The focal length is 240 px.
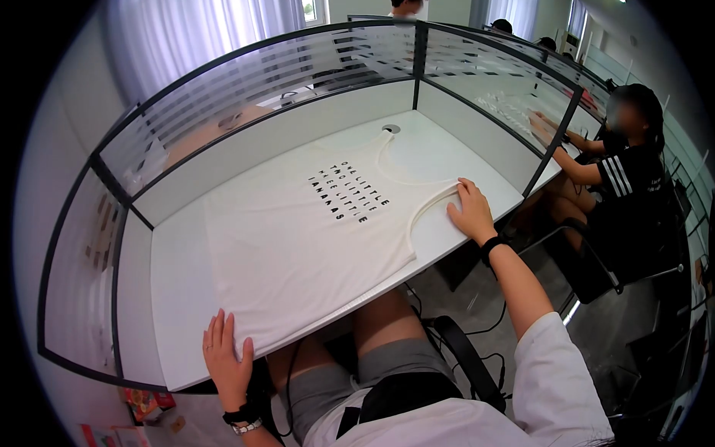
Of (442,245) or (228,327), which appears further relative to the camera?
(442,245)

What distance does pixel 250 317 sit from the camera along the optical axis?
38.4 cm

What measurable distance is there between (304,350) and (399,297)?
291 mm

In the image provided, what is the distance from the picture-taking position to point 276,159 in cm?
63.1

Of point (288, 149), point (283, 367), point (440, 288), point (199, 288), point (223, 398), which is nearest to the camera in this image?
point (223, 398)

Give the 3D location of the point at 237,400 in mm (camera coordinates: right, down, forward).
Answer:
(-211, 292, 273)

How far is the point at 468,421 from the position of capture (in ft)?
0.735

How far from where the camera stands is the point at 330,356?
55.1 cm

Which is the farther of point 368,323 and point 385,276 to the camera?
point 368,323

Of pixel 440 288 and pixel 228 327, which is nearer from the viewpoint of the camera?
pixel 228 327

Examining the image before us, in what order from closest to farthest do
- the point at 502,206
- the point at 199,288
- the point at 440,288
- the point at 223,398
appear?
the point at 223,398 → the point at 199,288 → the point at 502,206 → the point at 440,288

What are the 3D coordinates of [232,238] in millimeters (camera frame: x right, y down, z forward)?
(-283, 29, 479)

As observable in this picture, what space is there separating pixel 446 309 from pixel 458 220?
2.881ft

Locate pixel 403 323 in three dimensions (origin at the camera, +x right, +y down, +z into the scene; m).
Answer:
(0.109, 0.239, 0.522)

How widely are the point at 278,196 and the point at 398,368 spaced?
1.606 feet

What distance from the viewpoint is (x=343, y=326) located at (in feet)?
2.000

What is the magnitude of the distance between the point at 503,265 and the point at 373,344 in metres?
0.345

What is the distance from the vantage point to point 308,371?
46.7 cm

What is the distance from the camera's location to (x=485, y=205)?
469 millimetres

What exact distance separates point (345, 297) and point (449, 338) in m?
0.242

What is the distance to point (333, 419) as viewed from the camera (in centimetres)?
35.0

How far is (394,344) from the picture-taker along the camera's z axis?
0.484m

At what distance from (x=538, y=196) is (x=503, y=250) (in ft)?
2.376
